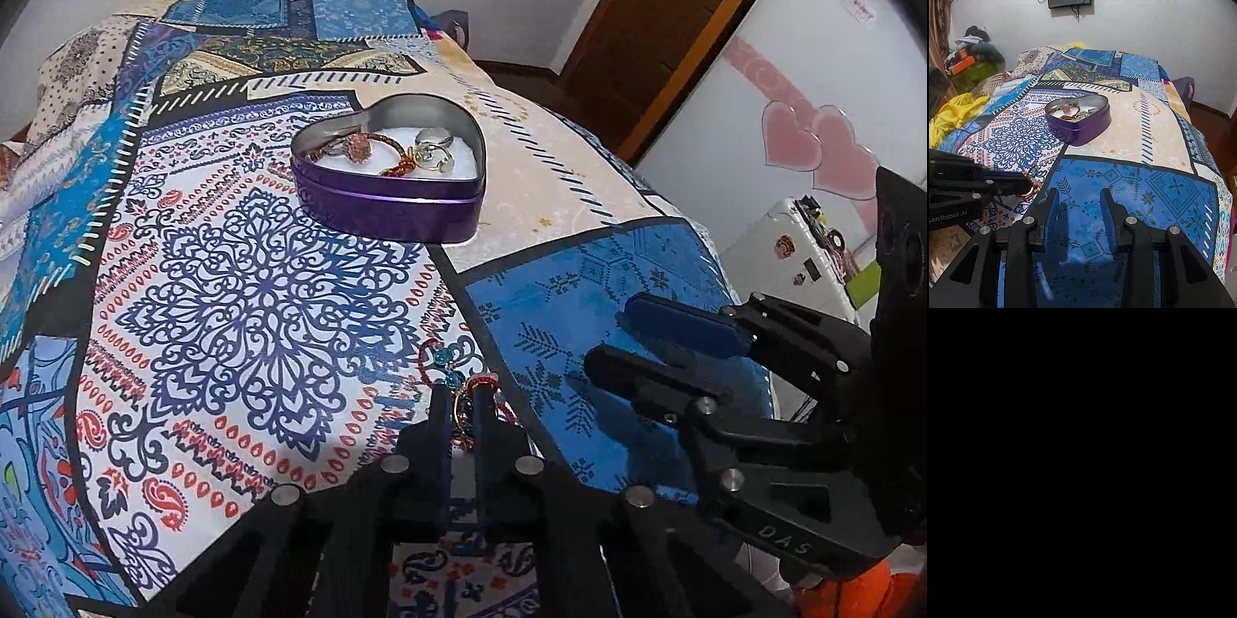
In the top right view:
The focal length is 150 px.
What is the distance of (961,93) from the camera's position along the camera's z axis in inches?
47.45

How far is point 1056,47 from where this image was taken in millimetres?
636

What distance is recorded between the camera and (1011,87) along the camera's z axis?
1.739 feet

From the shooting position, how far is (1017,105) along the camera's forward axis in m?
0.284

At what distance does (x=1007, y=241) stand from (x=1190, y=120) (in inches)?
66.24

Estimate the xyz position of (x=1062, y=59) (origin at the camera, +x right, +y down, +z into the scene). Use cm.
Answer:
(-8.5, -42.2, 54.8)

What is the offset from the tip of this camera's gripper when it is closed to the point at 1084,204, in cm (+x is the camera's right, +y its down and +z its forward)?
(0.6, 0.8, 0.2)

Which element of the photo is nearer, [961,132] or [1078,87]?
[961,132]

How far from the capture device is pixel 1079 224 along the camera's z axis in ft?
0.384

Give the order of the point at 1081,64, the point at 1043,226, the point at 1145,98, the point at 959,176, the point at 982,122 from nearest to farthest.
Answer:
the point at 1043,226
the point at 959,176
the point at 982,122
the point at 1145,98
the point at 1081,64

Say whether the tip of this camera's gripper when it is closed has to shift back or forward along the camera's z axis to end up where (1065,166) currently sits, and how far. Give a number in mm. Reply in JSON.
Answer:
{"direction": "forward", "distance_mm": 40}

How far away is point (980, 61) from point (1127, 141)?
1818 millimetres

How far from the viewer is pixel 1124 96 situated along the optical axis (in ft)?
0.937

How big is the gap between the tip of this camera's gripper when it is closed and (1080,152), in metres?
0.065

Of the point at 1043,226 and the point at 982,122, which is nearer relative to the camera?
the point at 1043,226

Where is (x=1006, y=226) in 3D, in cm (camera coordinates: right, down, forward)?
(-7.4, 7.0, 11.5)

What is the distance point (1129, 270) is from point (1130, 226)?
0.095 feet

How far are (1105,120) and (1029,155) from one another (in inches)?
4.55

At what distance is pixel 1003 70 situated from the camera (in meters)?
1.442

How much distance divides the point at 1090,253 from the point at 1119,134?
15.1cm

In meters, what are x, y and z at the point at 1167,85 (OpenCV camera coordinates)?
(0.378, -0.305, 0.523)

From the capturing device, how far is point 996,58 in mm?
1219

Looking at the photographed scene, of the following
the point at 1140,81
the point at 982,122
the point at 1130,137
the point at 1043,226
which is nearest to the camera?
the point at 1043,226

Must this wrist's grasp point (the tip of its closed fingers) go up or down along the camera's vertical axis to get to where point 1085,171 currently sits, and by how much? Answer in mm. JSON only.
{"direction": "up", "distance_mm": 19}

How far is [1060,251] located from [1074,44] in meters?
1.580

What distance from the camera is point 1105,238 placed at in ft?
0.344

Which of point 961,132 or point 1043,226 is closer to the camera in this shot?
point 1043,226
